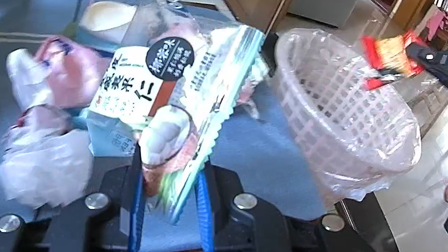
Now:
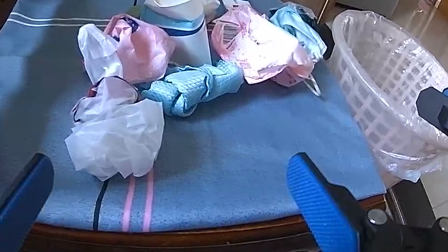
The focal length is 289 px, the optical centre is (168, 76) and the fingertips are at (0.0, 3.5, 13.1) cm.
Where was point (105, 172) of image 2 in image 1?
[36, 201]
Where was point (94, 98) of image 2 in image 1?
[23, 128]
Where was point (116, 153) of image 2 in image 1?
[44, 185]
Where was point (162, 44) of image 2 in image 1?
[94, 68]
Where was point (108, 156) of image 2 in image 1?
[37, 187]
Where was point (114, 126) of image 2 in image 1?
[41, 158]
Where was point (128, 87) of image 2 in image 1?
[57, 116]
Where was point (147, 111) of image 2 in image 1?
[74, 143]
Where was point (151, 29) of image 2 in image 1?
[84, 53]
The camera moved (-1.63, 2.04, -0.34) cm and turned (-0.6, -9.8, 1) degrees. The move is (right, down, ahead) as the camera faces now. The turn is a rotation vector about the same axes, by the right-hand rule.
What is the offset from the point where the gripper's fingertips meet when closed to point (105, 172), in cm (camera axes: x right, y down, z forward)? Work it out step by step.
In image 1: (36, 201)
Lens distortion: too large to triangulate
Depth by eye ≈ 19.0 cm
Right of the camera ≈ -4.4 cm
Down from the camera ≈ 6.7 cm
From the fingertips = (right, down, depth) − fingertips = (-4.4, 6.7, 19.0) − (0.0, 3.5, 13.1) = (-4.4, 3.2, 5.9) cm
Would closing now pinch that exact spot? no
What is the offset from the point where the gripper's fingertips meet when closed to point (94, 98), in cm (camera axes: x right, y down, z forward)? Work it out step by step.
In image 1: (23, 128)
Lens distortion: too large to triangulate
Depth by eye ≈ 20.3 cm
Right of the camera ≈ -5.4 cm
Down from the camera ≈ 1.6 cm
From the fingertips = (right, down, depth) − fingertips = (-5.4, 1.6, 20.3) − (0.0, 3.5, 13.1) = (-5.4, -1.9, 7.2) cm
Would closing now pinch that exact spot? no
